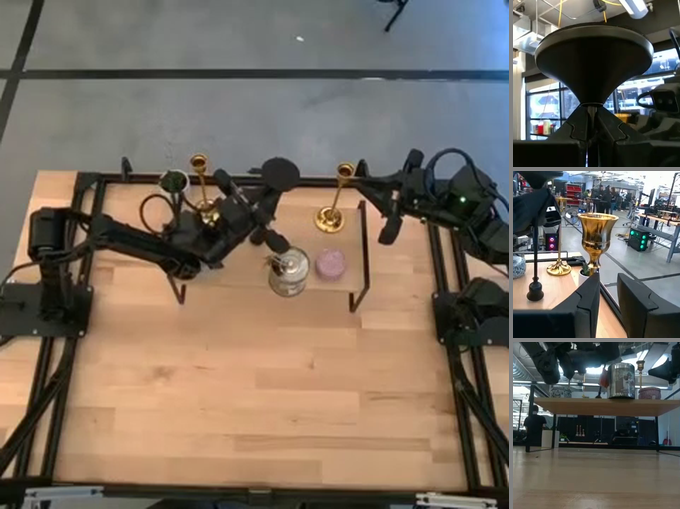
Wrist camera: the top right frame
| distance, fingertips to the dark flared holder at <594, 56> | 40 mm. |
